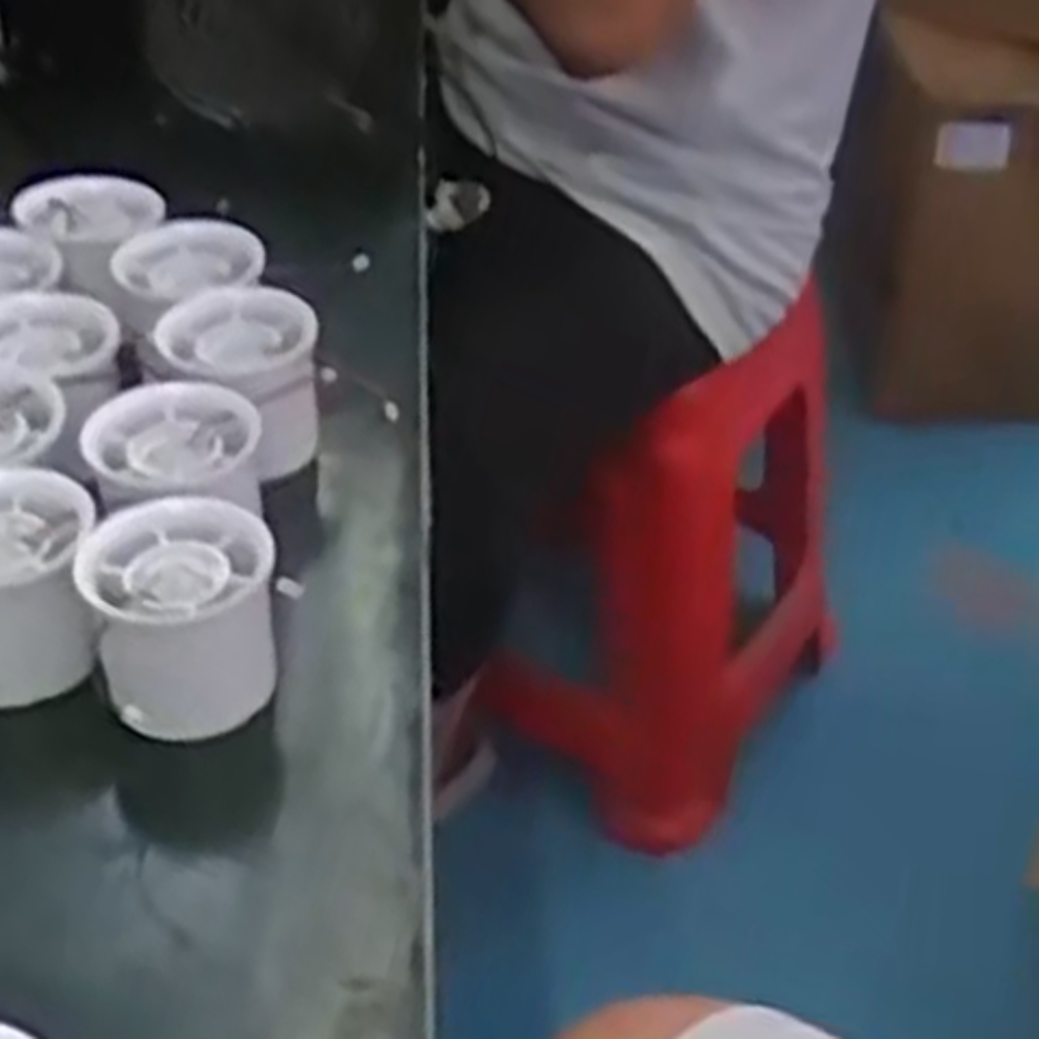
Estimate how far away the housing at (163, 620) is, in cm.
49.2
